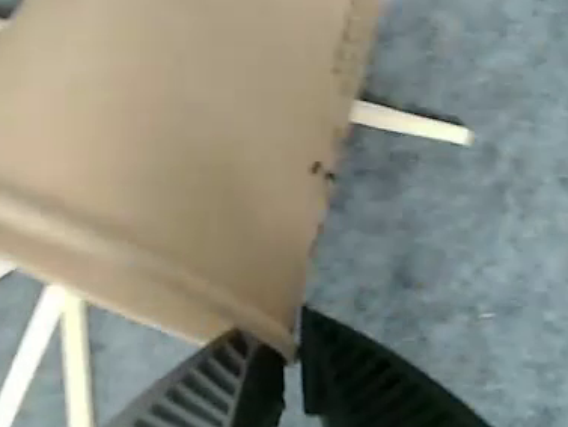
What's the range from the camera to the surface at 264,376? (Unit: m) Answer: 0.116 m
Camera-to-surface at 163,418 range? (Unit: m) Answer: 0.099 m
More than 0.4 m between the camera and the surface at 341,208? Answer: no
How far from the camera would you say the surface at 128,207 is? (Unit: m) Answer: 0.107 m
